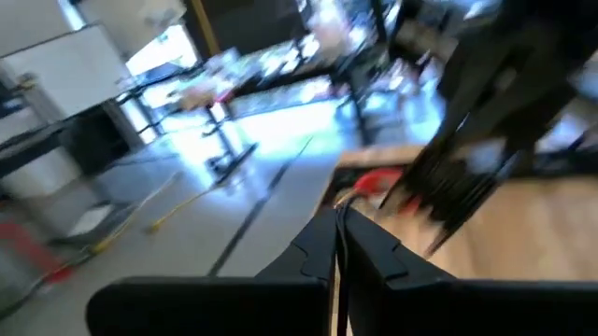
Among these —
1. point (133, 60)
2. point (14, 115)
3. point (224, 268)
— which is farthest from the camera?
point (133, 60)

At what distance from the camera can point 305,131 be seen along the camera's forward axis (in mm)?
3255

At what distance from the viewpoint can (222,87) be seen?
2.193 meters

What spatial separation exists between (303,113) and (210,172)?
1.352 m

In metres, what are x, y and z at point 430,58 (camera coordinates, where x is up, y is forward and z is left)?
(0.087, 0.233, -0.099)

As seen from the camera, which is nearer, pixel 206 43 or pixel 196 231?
pixel 196 231

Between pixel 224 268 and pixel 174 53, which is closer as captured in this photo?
pixel 224 268

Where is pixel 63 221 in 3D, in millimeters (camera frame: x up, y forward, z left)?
(-494, 2913, 2326)

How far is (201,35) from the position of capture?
3.394 metres

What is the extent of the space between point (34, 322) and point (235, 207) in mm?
1508

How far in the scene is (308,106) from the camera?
386.1cm

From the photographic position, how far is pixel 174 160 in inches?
148.32

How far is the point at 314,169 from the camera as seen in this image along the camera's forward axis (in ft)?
8.300

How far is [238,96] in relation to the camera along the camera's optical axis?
2142 mm

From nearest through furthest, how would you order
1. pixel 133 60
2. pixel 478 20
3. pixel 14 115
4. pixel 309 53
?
pixel 478 20 < pixel 309 53 < pixel 14 115 < pixel 133 60

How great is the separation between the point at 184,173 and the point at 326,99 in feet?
6.168

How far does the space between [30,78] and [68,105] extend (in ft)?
4.337

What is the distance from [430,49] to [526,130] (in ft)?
0.286

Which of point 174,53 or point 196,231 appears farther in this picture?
point 174,53

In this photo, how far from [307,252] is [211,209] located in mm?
2561

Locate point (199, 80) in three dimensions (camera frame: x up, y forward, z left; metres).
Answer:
(0.673, 2.243, 0.761)

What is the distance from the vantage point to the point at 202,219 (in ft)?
7.872

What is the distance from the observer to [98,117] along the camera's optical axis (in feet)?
12.614
